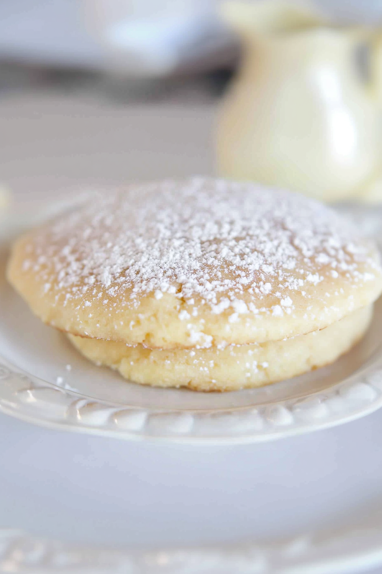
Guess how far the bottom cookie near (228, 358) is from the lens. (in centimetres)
17.9 centimetres
